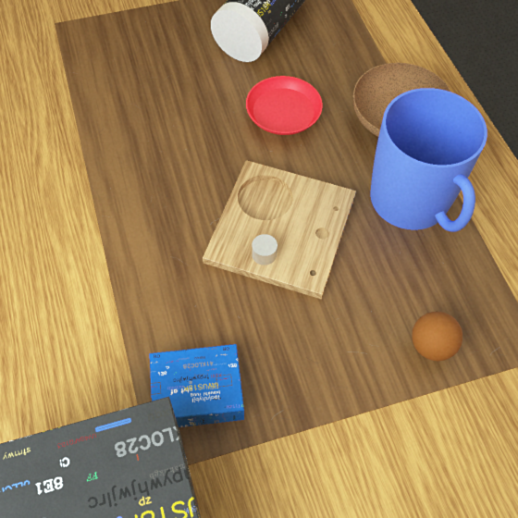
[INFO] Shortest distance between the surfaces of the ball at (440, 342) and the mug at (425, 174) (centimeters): 8.2
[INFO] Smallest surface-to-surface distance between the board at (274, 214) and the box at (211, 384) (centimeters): 7.9
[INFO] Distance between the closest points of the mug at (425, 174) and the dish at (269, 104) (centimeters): 8.6
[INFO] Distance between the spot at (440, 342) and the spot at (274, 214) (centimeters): 20.8
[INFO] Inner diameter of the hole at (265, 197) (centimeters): 5.5
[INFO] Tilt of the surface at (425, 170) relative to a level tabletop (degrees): 90
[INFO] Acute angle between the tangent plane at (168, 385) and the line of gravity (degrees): 90
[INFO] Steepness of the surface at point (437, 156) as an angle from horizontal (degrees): 85
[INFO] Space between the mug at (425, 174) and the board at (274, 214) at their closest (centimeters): 1.5
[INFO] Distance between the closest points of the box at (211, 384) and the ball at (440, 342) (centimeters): 15.3
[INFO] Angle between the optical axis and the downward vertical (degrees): 30
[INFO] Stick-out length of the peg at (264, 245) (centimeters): 1.7
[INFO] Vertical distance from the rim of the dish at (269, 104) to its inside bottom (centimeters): 1.1
